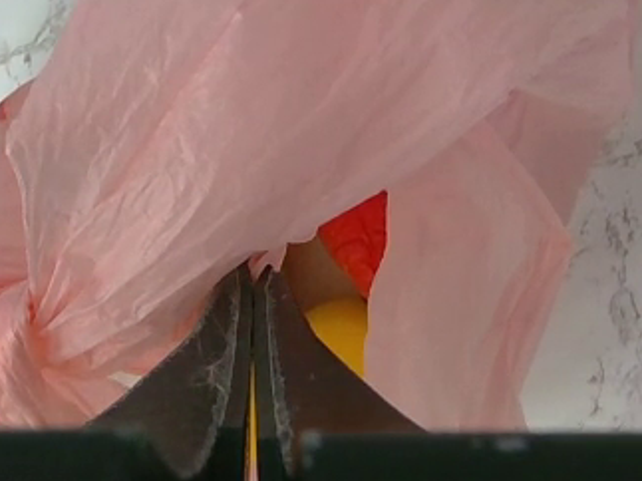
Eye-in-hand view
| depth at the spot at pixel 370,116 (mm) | 147 |
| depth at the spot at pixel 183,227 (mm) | 138 |
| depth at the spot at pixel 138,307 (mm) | 140 |
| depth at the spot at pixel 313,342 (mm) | 107 |
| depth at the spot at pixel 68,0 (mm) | 432 |
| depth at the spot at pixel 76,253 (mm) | 146 |
